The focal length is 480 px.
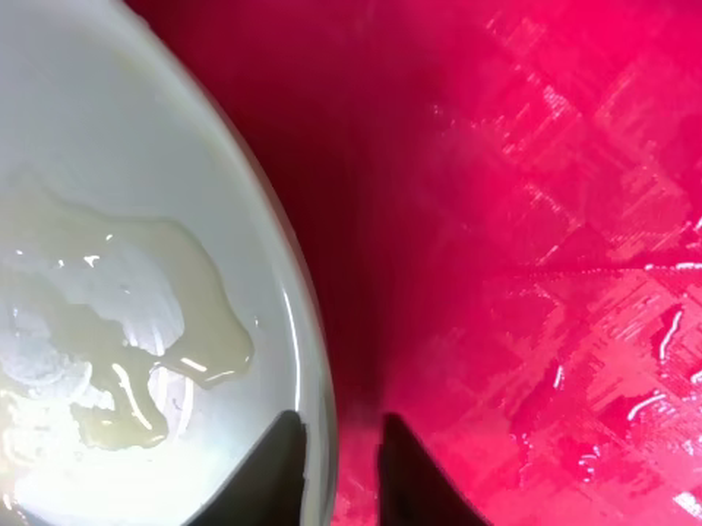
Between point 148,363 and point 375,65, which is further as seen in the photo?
point 148,363

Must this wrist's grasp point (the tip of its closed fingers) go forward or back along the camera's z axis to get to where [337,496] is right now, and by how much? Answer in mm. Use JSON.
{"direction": "forward", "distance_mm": 19}

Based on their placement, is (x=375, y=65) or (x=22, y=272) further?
(x=22, y=272)

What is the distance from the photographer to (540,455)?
96 millimetres

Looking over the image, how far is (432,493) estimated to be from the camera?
0.06 m

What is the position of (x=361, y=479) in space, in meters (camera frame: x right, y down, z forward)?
(0.003, 0.051, 0.110)

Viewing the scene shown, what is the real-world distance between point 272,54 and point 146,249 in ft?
0.15

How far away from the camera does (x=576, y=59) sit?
7.2 cm

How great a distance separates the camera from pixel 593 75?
0.07 m

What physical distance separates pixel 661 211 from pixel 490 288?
29 millimetres

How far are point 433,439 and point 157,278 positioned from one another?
67 mm

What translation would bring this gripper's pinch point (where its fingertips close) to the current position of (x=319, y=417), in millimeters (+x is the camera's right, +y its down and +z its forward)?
(-4, -1, 7)

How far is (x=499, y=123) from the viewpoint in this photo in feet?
0.26

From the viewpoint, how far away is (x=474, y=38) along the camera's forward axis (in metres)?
0.07

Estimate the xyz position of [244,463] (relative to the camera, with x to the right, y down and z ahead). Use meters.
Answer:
(-0.016, 0.030, 0.070)

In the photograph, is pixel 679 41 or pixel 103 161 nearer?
pixel 679 41

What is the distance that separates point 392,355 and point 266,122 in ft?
0.17

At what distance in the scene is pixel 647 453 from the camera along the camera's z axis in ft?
0.29

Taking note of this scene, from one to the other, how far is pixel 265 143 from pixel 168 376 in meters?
0.06

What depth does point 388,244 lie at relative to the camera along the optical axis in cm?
9.0

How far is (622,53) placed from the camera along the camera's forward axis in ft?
0.23

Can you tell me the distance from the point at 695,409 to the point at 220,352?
9.0 cm

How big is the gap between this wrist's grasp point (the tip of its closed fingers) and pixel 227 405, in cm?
2.6

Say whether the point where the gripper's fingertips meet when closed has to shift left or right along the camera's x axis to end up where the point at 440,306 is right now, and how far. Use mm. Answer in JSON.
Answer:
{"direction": "right", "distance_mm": 20}

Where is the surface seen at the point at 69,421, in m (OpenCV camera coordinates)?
(-0.070, 0.039, 0.115)
